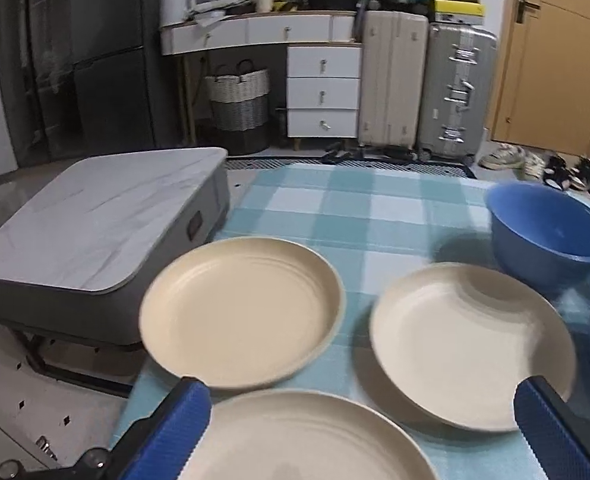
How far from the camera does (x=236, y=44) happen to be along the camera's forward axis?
156.8cm

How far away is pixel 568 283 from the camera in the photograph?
0.993ft

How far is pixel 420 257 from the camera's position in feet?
1.361

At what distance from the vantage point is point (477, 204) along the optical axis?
519mm

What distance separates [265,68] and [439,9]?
0.920 metres

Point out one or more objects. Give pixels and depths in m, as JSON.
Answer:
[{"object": "grey marble-topped low table", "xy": [99, 229], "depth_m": 0.688}, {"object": "dining table", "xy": [366, 205], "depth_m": 0.521}, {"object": "fridge", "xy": [123, 38], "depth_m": 1.535}]

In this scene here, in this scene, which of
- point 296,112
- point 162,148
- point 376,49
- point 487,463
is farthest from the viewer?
point 162,148

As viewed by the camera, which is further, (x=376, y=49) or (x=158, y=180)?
(x=376, y=49)

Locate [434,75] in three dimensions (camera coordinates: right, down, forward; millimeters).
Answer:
(622, -797, 1513)

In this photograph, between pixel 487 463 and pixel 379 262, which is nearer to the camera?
pixel 487 463

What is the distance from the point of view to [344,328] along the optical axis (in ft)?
1.091

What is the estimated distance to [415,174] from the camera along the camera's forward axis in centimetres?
60.6

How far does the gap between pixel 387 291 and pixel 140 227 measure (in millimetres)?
529

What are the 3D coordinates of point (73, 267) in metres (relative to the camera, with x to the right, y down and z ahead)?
(-0.414, 0.040, 0.586)

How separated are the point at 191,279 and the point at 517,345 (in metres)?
0.343

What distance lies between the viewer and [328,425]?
9.23 inches

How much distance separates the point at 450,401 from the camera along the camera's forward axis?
0.833ft

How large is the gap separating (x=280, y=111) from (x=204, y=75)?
551 millimetres
